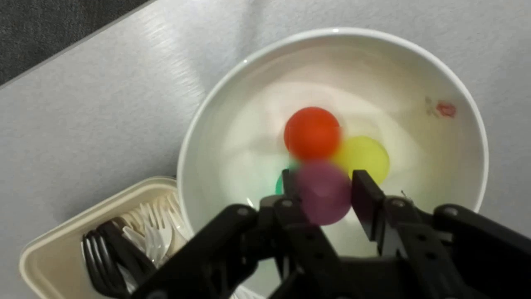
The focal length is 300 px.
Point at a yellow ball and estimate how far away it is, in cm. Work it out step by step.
Pixel: (371, 159)
Endpoints: (337, 153), (389, 163)
Apparent size = √((389 - 337)² + (163 - 153)²) = 53 px
Physical size ≈ 3.9 cm
Depth = focal length × physical size / apparent size = 300 × 3.9 / 53 = 22.1 cm
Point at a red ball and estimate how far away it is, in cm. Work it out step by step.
Pixel: (312, 131)
Endpoints: (283, 134), (341, 134)
Apparent size = 341 - 283 = 58 px
Physical size ≈ 4.2 cm
Depth = focal length × physical size / apparent size = 300 × 4.2 / 58 = 21.7 cm
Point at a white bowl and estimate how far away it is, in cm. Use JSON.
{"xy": [439, 157], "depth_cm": 19.8}
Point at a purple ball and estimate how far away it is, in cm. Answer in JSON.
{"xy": [325, 199], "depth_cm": 17.3}
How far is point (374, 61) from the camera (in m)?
0.18
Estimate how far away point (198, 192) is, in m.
0.20
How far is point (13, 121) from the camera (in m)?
0.24
